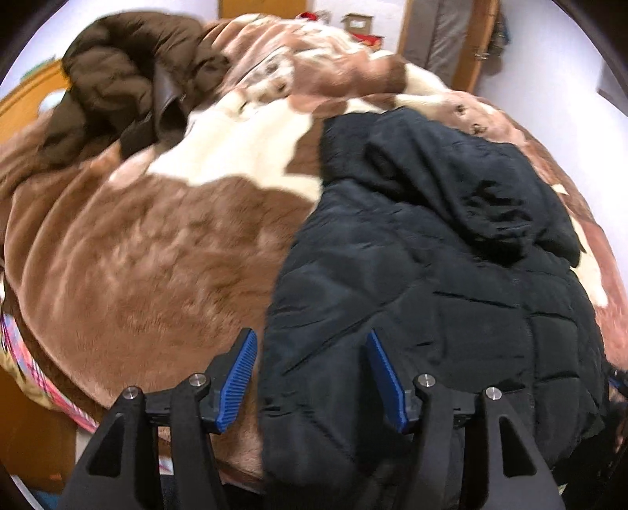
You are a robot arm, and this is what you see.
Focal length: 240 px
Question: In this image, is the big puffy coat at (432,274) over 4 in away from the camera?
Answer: Yes.

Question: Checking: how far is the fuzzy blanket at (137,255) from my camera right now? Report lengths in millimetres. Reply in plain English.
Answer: The camera is separated from the fuzzy blanket at (137,255) by 211 mm.

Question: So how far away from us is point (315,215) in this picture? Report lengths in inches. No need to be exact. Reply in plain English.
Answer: Relative to the camera, point (315,215) sits at a depth of 8 in.

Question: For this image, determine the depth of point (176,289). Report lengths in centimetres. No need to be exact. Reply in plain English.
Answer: In this image, the depth of point (176,289) is roughly 19 cm.

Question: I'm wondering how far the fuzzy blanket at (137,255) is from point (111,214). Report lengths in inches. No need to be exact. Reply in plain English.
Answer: The actual distance between point (111,214) and the fuzzy blanket at (137,255) is close to 5 in.

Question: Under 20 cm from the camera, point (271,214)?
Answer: No.

